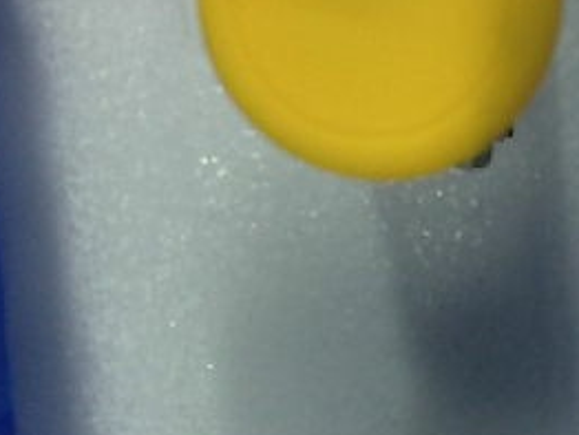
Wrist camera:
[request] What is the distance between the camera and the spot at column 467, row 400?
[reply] ~189 mm
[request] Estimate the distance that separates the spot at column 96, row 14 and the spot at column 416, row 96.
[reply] ~95 mm
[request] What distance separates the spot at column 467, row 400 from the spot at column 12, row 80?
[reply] ~100 mm
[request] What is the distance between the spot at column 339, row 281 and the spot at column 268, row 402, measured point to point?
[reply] ~27 mm
